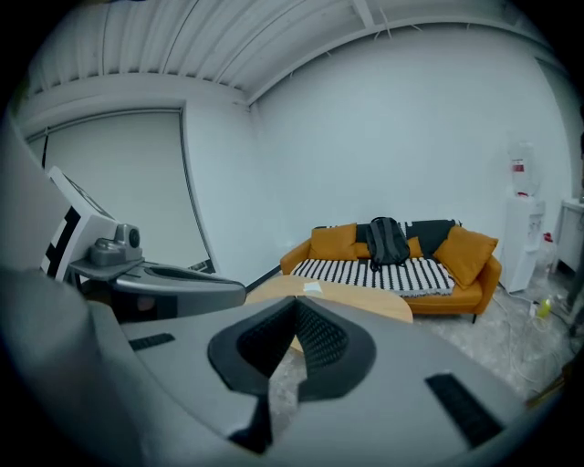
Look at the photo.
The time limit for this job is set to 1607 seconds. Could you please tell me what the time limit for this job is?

1607 seconds

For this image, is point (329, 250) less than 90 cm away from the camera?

No

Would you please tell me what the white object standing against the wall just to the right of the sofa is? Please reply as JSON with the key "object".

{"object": "water dispenser"}

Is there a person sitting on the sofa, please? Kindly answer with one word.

No

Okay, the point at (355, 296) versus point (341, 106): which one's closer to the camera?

The point at (355, 296)

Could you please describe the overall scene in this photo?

The photo shows a room with pale walls and a ribbed ceiling, seen through a wide-angle lens with gripper parts in the foreground. An orange sofa with cushions and a striped cover stands against the far wall, with a light wooden table in front of it. A water dispenser stands to the right of the sofa.

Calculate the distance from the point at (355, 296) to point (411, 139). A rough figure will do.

Around 138 cm

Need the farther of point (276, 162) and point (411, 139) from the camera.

Point (276, 162)

